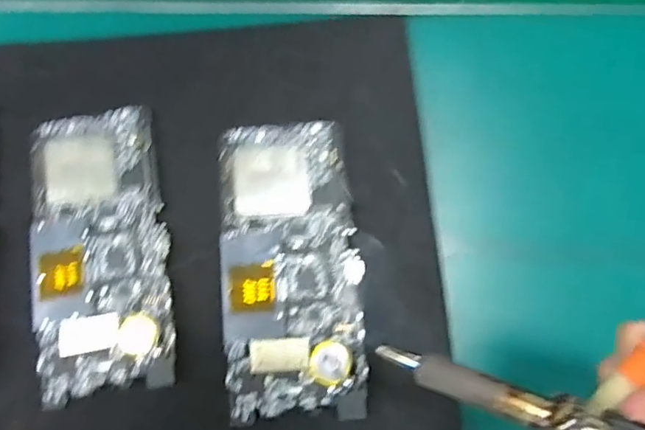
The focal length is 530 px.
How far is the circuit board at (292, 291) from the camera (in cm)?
29.1
